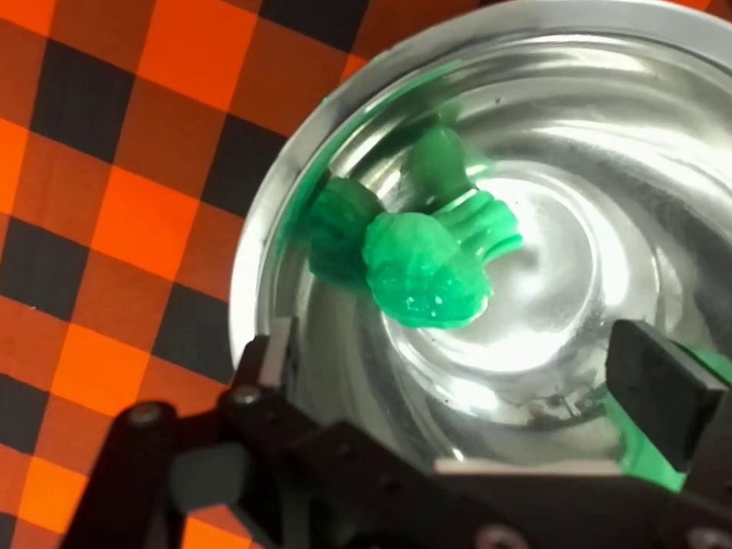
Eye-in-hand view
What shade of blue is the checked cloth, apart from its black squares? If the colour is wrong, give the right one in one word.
Orange
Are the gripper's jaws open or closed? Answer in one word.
Open
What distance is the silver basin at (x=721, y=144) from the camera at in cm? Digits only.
18.6
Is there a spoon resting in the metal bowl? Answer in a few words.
No, there's no spoon.
